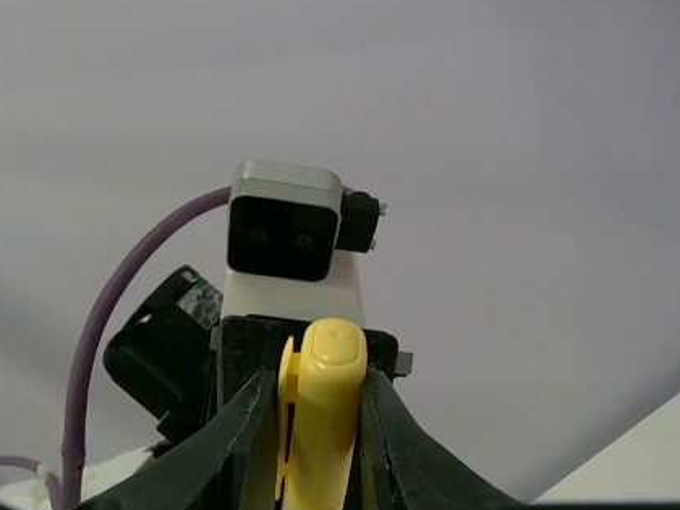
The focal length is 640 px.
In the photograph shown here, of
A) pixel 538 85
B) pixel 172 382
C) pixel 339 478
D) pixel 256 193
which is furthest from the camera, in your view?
pixel 538 85

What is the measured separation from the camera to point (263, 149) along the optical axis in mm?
649

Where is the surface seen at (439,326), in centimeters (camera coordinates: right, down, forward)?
(10.5, 7.6, 67.2)

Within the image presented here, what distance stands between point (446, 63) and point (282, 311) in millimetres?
461

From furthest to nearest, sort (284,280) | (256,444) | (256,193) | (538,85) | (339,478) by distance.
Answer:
(538,85) > (284,280) > (256,193) > (339,478) > (256,444)

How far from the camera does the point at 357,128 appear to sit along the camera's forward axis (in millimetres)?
648

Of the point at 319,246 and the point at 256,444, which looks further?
the point at 319,246

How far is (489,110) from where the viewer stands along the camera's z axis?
0.64 meters

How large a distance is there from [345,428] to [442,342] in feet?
1.81

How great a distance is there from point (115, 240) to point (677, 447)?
578 millimetres

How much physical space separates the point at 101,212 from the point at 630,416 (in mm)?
601

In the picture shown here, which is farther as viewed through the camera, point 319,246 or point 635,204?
point 635,204

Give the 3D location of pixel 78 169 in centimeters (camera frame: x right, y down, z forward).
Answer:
(-26.5, -8.6, 65.5)

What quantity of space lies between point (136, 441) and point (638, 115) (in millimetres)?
602

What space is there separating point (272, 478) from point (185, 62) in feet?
1.90

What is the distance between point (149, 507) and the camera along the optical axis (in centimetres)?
7.3

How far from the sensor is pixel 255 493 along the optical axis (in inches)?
4.23

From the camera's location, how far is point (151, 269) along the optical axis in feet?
2.13

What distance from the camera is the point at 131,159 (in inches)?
25.73

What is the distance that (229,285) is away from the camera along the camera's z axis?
25.5cm

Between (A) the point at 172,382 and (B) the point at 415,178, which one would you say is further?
(B) the point at 415,178

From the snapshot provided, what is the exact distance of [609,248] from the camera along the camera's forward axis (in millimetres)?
657

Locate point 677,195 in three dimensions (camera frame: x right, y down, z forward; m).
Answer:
(0.342, -0.060, 0.648)
